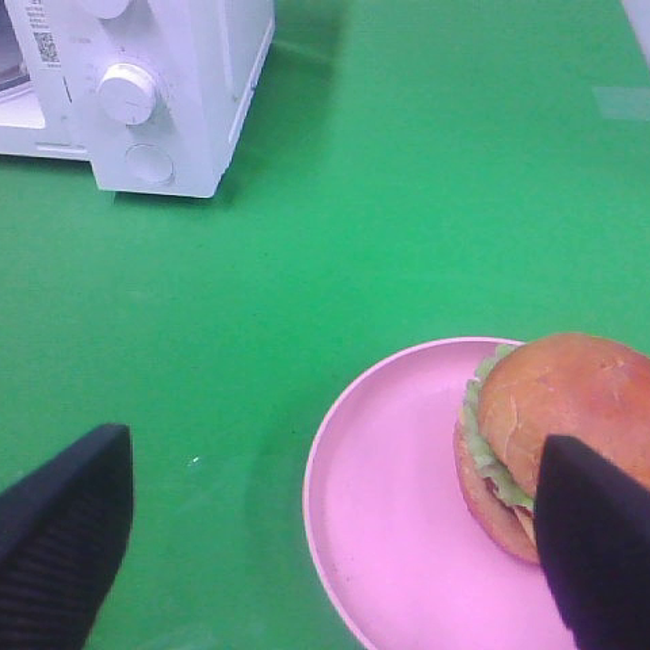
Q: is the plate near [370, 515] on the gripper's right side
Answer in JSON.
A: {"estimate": true}
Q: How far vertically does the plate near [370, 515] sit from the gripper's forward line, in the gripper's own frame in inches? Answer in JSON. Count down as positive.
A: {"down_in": 6.7}
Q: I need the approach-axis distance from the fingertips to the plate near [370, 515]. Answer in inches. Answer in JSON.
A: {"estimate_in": 8.0}
